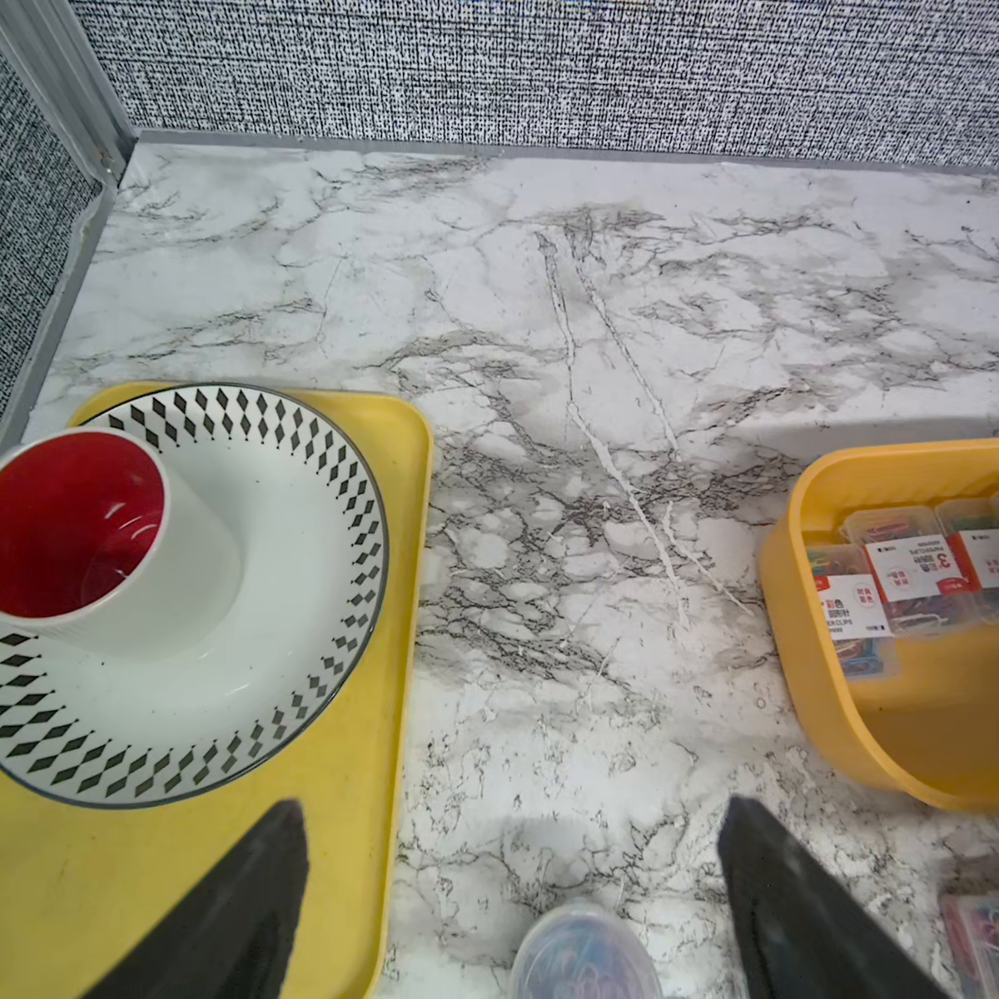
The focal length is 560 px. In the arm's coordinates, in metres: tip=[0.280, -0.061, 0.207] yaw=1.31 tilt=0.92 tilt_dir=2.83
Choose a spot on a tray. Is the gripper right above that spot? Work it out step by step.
Tray: at (124, 864)
Where the gripper would land: (481, 808)
Gap right in the picture: about -0.163 m
Gap up in the picture: about -0.022 m
Picture right, in the arm's axes = (cos(yaw), sin(yaw)) = (cos(1.31), sin(1.31)) = (0.258, 0.966)
Picture up, in the arm's axes = (-sin(yaw), cos(yaw)) = (-0.966, 0.258)
Move = gap right * picture right + gap up * picture up = -0.163 * (0.258, 0.966) + (-0.022) * (-0.966, 0.258) = (-0.021, -0.163) m
New position = tip + move = (0.280, -0.061) + (-0.021, -0.163) = (0.259, -0.224) m
Distance to move = sqrt((-0.021)^2 + (-0.163)^2) = 0.164 m
Lined up (within 0.02 m)? 0.164 >= 0.02, so no
